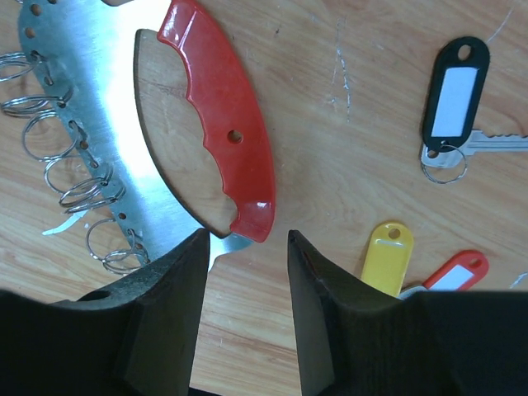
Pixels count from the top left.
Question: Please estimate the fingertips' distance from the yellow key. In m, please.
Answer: The fingertips are 0.079 m from the yellow key.

